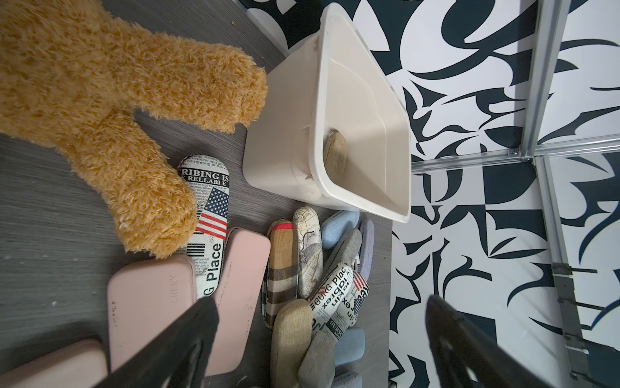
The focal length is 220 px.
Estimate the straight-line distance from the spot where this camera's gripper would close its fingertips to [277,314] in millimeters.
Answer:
270

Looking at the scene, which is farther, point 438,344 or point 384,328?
point 384,328

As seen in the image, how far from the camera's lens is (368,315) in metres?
0.647

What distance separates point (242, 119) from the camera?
0.207 meters

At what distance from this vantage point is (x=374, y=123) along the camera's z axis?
0.483 metres

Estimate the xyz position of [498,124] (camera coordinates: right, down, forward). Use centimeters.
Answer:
(53.4, -16.9, 63.3)

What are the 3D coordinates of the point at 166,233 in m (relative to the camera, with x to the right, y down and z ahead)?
(-0.141, 0.042, 0.203)

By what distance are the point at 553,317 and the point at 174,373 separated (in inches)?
35.86

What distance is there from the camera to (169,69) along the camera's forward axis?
17.4 centimetres

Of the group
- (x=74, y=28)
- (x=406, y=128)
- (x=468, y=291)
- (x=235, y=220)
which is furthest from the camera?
(x=468, y=291)

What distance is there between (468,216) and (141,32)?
0.939 meters

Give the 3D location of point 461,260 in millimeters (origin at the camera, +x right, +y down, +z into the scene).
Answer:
(508, 239, 753)

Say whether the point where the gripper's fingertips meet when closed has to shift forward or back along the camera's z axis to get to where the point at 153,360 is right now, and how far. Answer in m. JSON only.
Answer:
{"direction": "back", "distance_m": 0.033}

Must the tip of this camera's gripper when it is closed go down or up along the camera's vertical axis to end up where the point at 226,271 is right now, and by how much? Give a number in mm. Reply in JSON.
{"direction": "down", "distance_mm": 52}

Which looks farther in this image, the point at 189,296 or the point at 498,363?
the point at 189,296

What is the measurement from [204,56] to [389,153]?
39.4 centimetres

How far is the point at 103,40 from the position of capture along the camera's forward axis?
16.0cm

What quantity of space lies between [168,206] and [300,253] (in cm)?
23.6

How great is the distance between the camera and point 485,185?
768 millimetres

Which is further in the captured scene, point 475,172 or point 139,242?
point 475,172

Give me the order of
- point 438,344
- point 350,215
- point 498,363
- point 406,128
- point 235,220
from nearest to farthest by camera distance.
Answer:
1. point 498,363
2. point 438,344
3. point 235,220
4. point 406,128
5. point 350,215

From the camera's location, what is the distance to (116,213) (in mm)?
185

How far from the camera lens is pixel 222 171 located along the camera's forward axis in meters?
0.281

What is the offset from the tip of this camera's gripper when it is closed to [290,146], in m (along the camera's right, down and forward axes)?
(-0.030, -0.095, 0.161)

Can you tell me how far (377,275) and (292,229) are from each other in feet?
1.549

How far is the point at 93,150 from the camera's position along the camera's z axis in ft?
0.562

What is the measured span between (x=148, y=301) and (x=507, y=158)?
980 mm
